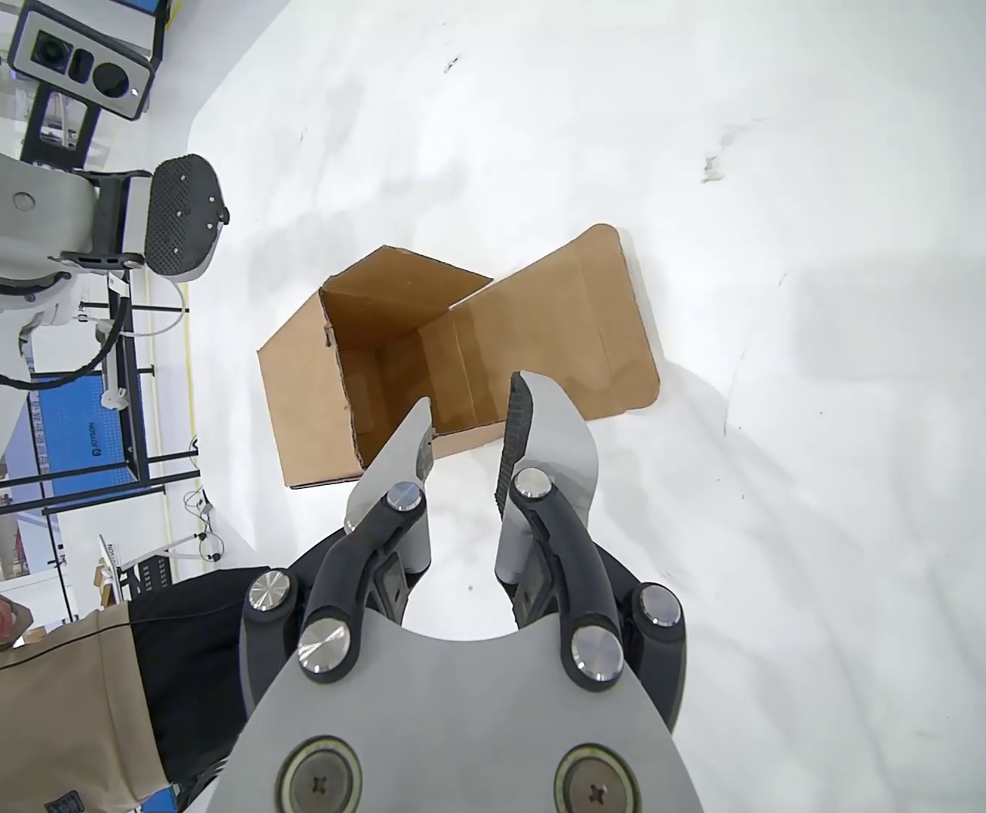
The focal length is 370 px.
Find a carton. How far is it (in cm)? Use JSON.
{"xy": [398, 329], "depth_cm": 22.3}
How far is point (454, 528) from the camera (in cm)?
23.6
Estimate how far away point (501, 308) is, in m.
0.191
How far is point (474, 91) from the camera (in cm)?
19.0
